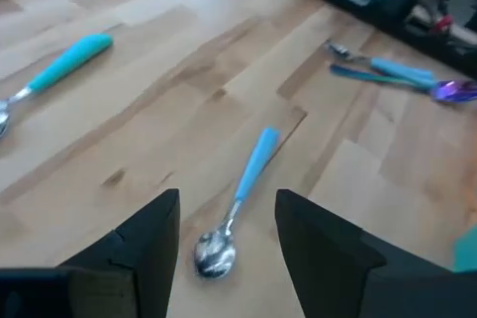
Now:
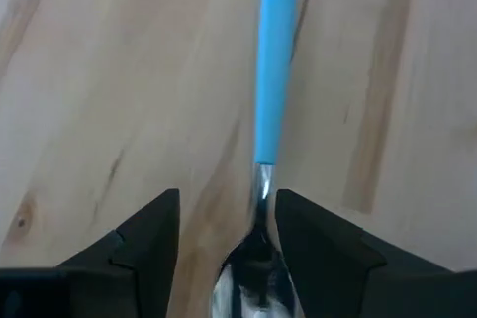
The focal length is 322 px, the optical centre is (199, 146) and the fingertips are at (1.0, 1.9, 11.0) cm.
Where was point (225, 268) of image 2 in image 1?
[202, 243]
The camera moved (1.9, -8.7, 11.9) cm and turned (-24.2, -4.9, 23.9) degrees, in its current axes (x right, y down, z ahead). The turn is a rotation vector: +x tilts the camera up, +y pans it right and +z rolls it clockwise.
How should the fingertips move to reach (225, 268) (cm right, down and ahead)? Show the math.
In image 1: (202, 243)
Lens distortion: small
Without the rotation = (202, 243) rotated by (24.2, 4.9, -23.9) degrees = (239, 93)
Shift in y = 93 - 268 = -175 px
Pixels from centre = 93 - 146 = -53 px
Depth = (focal length · move down - pixels from centre · move ahead) / shift = (322 · (-8.7) - (-53) · 11.9) / (-175) = (-2801.4 - (-630.7)) / (-175) = -2170.7 / (-175) = 12.4 cm
Right of the camera = (x - centre x) · depth / focal length = (225 - 199) · 12.4 / 322 = 1.0 cm
Down from the camera = (y - centre y) · depth / focal length = (268 - 146) · 12.4 / 322 = 4.7 cm
From the fingertips = (right, down, depth) - fingertips = (1.0, 4.7, 12.4) - (1.0, 1.9, 11.0) = (0.0, 2.8, 1.4) cm
Between the fingers? no
